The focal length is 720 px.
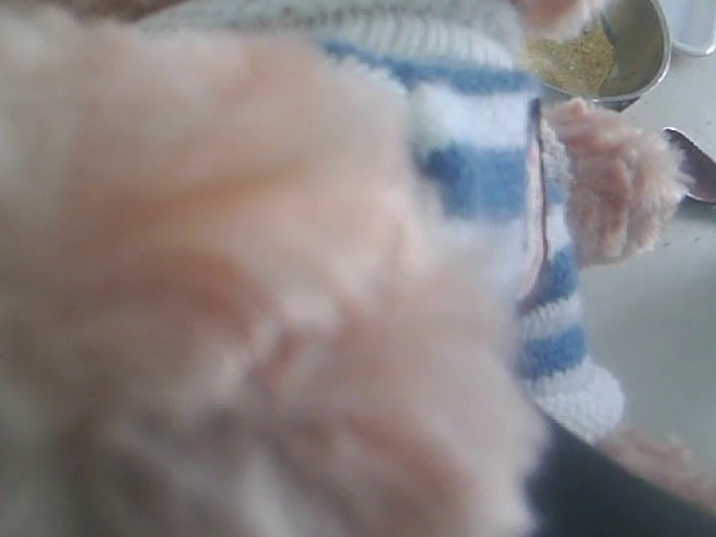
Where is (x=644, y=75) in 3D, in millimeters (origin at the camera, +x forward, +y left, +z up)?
(343, -139, 93)

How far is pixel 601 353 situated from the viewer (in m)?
0.34

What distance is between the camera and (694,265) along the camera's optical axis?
38.8 cm

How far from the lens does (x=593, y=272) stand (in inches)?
14.23

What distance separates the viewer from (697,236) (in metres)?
0.40

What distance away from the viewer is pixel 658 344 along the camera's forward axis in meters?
0.35

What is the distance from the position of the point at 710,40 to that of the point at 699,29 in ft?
0.04

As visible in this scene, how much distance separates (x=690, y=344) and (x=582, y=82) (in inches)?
5.55

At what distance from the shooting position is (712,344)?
0.37 metres

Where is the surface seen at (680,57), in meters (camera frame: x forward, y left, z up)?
(0.473, -0.215, 0.141)

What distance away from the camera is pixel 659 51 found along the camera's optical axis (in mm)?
347

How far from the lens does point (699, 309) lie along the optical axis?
374 millimetres

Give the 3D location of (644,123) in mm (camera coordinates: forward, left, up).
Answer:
(428, -172, 87)

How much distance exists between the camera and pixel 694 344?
0.36 m
